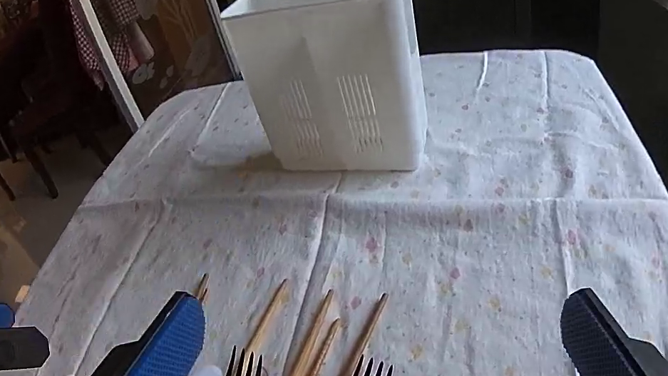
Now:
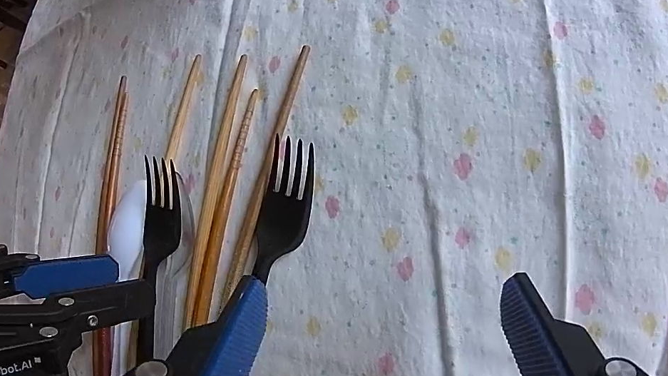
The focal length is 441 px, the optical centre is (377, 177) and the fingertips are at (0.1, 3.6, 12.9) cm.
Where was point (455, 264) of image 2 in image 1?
out of view
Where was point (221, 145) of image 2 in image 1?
[303, 355]
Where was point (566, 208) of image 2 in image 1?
out of view
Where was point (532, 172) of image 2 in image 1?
out of view
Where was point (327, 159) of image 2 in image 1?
out of view
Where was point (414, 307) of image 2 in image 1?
out of view
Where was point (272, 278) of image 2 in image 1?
out of view
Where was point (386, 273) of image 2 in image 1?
out of view
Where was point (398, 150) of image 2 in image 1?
out of view
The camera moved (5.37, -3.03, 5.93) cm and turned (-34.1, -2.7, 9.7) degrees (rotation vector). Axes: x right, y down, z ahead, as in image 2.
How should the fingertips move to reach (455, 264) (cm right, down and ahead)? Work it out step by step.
Match in image 1: out of view, so can't triangulate
Depth by eye ≈ 17.4 cm
Right of the camera = (x - centre x) × depth / focal length = (455 - 377) × 17.4 / 441 = 3.1 cm
Down from the camera = (y - centre y) × depth / focal length = (264 - 177) × 17.4 / 441 = 3.4 cm
Offset = (right, down, depth) - fingertips = (3.1, 3.4, 17.4) - (0.1, 3.6, 12.9) = (3.0, -0.2, 4.5) cm
Between the fingers? no
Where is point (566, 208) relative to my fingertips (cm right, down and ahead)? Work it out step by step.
Match in image 1: out of view, so can't triangulate
Depth by eye ≈ 16.5 cm
Right of the camera ≈ 7.6 cm
Down from the camera ≈ 1.2 cm
Offset = (right, down, depth) - fingertips = (7.6, 1.2, 16.5) - (0.1, 3.6, 12.9) = (7.5, -2.4, 3.6) cm
Between the fingers? no
